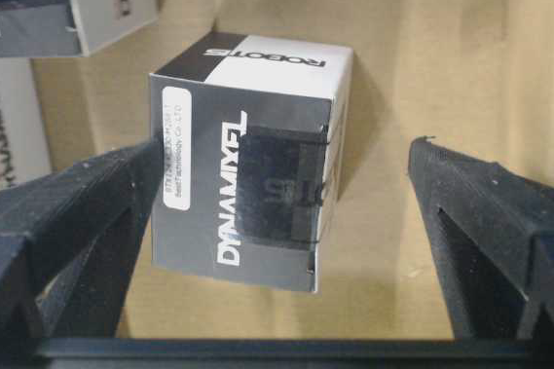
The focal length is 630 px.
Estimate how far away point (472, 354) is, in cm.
7.6
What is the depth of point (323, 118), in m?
0.150
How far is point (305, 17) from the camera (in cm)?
20.0
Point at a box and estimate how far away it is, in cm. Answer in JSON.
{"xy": [250, 108], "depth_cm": 15.3}
